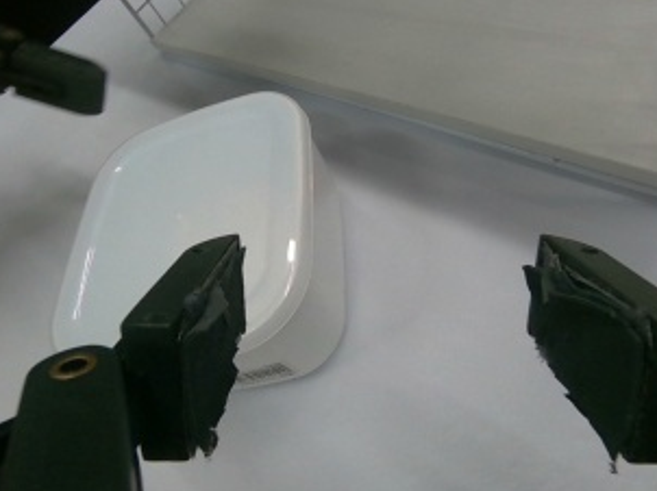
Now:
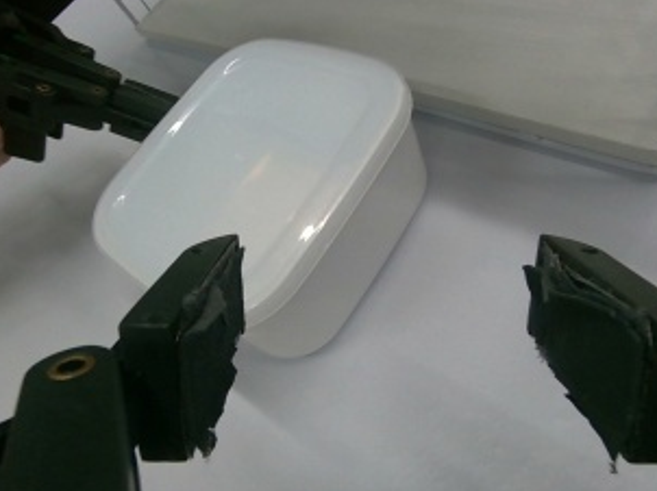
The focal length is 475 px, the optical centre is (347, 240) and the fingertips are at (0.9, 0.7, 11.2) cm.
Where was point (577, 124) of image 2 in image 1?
[593, 148]
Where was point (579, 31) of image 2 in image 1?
[594, 56]
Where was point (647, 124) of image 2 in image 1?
out of view
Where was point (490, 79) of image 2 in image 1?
[503, 101]
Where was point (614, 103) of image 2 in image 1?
[630, 128]
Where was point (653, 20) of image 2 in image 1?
out of view
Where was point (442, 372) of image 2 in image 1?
[441, 385]
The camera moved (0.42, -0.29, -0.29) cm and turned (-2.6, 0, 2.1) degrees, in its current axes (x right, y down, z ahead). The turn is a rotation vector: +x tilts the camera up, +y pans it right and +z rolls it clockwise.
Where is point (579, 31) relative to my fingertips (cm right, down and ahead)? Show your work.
Same point in image 1: (594, 56)
Lens distortion: small
Without the rotation = (594, 56) rotated by (2.6, 0, -2.1) degrees = (591, 22)
Shift in x = 591 - 579 = 12 px
Pixels from centre = 591 - 347 = 244 px
Depth = (focal length × move right - pixels from centre × move ahead) / shift = (475 × 0.42 - 244 × (-0.29)) / 12 = (199.5 - (-70.76)) / 12 = 270.26 / 12 = 22.5 cm
Right of the camera ≈ 11.2 cm
Down from the camera ≈ -10.1 cm
Offset = (right, down, depth) - fingertips = (11.2, -10.1, 22.5) - (0.9, 0.7, 11.2) = (10.3, -10.8, 11.3) cm
Between the fingers? no
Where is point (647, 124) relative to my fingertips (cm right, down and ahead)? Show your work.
Same point in image 1: out of view, so can't triangulate
Depth ≈ 18.8 cm
Right of the camera = (x - centre x) × depth / focal length = (647 - 347) × 18.8 / 475 = 11.9 cm
Down from the camera = (y - centre y) × depth / focal length = (124 - 240) × 18.8 / 475 = -4.6 cm
Offset = (right, down, depth) - fingertips = (11.9, -4.6, 18.8) - (0.9, 0.7, 11.2) = (11.0, -5.3, 7.6) cm
Between the fingers? no
